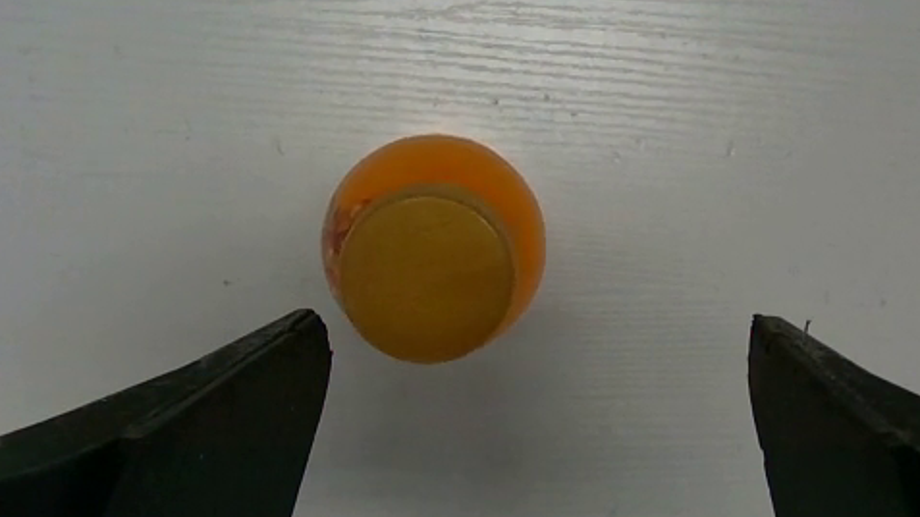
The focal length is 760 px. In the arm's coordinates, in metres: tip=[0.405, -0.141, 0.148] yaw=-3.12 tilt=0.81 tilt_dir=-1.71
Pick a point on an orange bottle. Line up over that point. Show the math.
Orange bottle: at (432, 222)
Where the gripper would land: (524, 312)
Offset right in the image ≈ -0.020 m
Offset up in the image ≈ 0.019 m
Image right, in the arm's axes = (cos(yaw), sin(yaw)) = (cos(-3.12), sin(-3.12)) = (-1.000, -0.022)
Image up, in the arm's axes = (-sin(yaw), cos(yaw)) = (0.022, -1.000)
Move = offset right × image right + offset up × image up = -0.020 × (-1.000, -0.022) + 0.019 × (0.022, -1.000) = (0.020, -0.019) m
Target = tip + move = (0.405, -0.141) + (0.020, -0.019) = (0.425, -0.160) m
Distance to move = √(0.020² + (-0.019)²) = 0.028 m
Lined up to begin with (within 0.02 m)? 0.028 ≥ 0.02, so no
